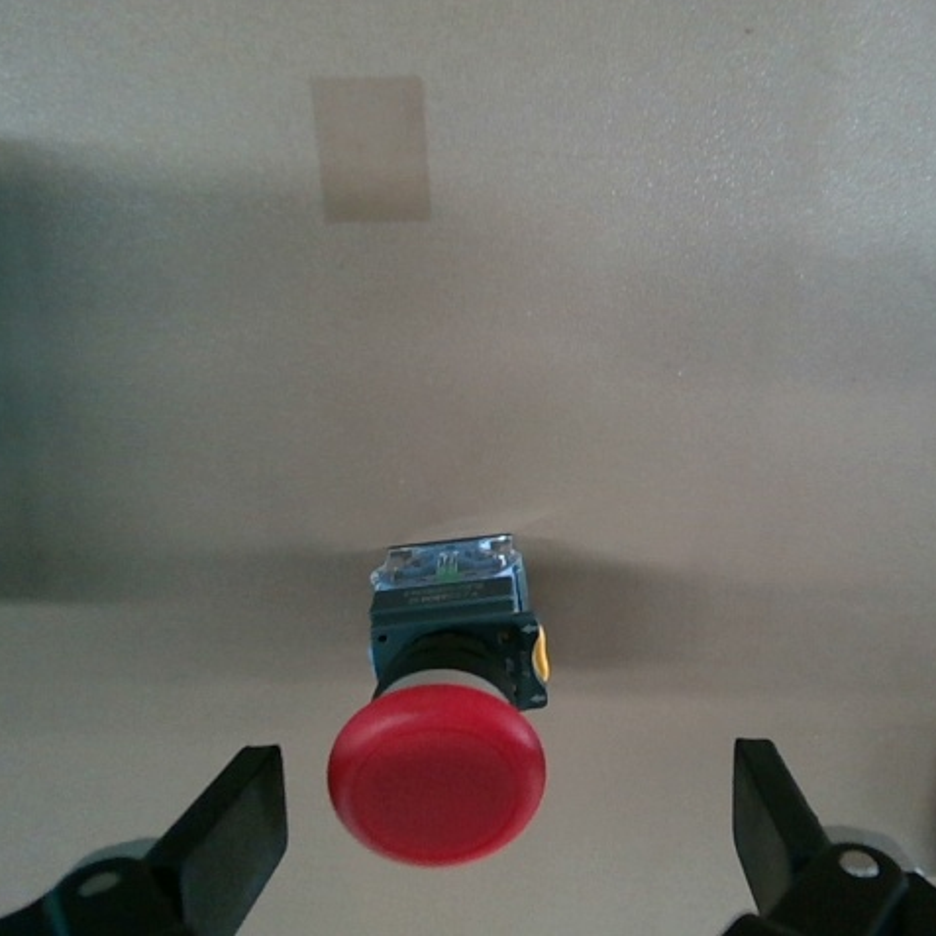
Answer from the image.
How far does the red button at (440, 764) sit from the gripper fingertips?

4.0 centimetres

